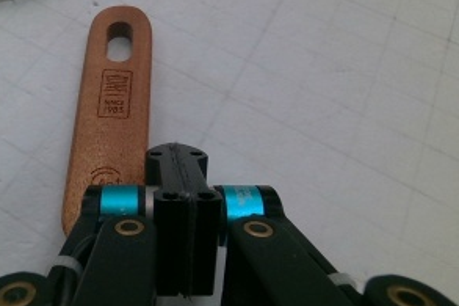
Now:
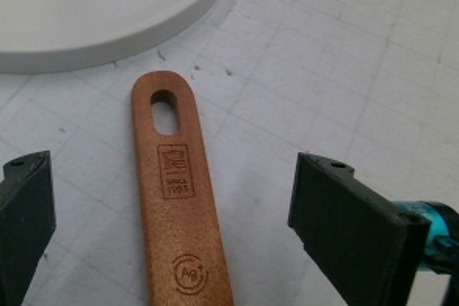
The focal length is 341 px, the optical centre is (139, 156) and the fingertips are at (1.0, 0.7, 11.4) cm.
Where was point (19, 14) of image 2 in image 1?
out of view
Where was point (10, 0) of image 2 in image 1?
out of view
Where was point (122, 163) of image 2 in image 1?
[7, 90]
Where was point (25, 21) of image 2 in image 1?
out of view
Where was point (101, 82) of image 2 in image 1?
out of view
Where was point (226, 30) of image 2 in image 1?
out of view
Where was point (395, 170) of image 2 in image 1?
[282, 95]
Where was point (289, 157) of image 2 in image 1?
[176, 84]
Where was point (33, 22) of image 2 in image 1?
out of view
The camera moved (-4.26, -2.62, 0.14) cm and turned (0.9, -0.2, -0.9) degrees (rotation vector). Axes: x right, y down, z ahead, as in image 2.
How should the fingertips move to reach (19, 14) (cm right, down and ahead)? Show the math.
Same point in image 1: out of view, so can't triangulate
Depth ~ 14.0 cm
Right of the camera = (x - centre x) * depth / focal length = (19 - 139) * 14.0 / 341 = -4.9 cm
Down from the camera = (y - centre y) * depth / focal length = (14 - 156) * 14.0 / 341 = -5.8 cm
From the fingertips = (right, down, depth) - fingertips = (-4.9, -5.8, 14.0) - (1.0, 0.7, 11.4) = (-5.9, -6.5, 2.6) cm
Between the fingers? no
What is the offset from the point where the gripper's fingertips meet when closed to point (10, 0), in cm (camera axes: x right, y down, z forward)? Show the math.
Same point in image 1: out of view, so can't triangulate
Depth ~ 14.4 cm
Right of the camera = (x - centre x) * depth / focal length = (10 - 139) * 14.4 / 341 = -5.4 cm
Down from the camera = (y - centre y) * depth / focal length = (0 - 156) * 14.4 / 341 = -6.6 cm
From the fingertips = (right, down, depth) - fingertips = (-5.4, -6.6, 14.4) - (1.0, 0.7, 11.4) = (-6.4, -7.3, 3.0) cm
Between the fingers? no
